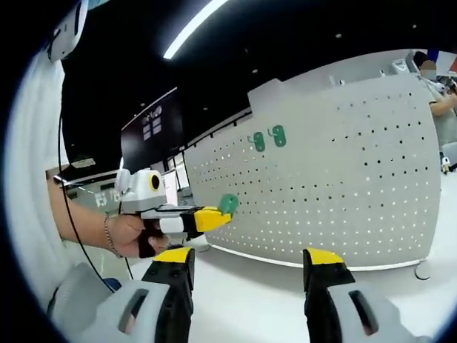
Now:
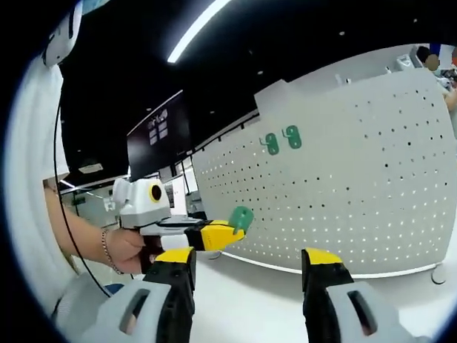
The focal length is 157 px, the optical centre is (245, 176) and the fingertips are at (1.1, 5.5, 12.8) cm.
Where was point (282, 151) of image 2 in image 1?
[268, 149]
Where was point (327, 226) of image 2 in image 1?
[309, 219]
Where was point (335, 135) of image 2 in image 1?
[318, 135]
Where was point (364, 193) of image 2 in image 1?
[344, 189]
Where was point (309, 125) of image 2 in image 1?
[295, 125]
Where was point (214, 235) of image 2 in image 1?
[205, 217]
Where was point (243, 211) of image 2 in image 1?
[230, 198]
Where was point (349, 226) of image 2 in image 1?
[330, 219]
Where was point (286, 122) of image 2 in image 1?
[274, 122]
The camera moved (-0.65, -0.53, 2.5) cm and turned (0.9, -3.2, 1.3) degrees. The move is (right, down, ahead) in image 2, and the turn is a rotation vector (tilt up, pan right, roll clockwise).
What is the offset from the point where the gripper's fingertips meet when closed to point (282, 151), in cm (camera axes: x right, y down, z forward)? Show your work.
In image 1: (268, 149)
Lens distortion: small
Without the rotation = (268, 149) rotated by (-0.9, 3.2, -1.3) degrees = (276, 151)
Shift in x = 276 - 282 = -6 px, too small to triangulate
Depth ≈ 30.2 cm
Right of the camera = (x - centre x) * depth / focal length = (282 - 245) * 30.2 / 157 = 7.1 cm
Down from the camera = (y - centre y) * depth / focal length = (151 - 176) * 30.2 / 157 = -4.8 cm
Offset = (right, down, depth) - fingertips = (7.1, -4.8, 30.2) - (1.1, 5.5, 12.8) = (6.0, -10.3, 17.4) cm
Between the fingers? no
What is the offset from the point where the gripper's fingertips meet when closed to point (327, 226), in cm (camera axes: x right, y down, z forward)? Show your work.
In image 1: (309, 219)
Lens distortion: too large to triangulate
Depth ≈ 26.3 cm
Right of the camera ≈ 15.6 cm
Down from the camera ≈ 9.7 cm
Offset = (right, down, depth) - fingertips = (15.6, 9.7, 26.3) - (1.1, 5.5, 12.8) = (14.5, 4.2, 13.5) cm
Between the fingers? no
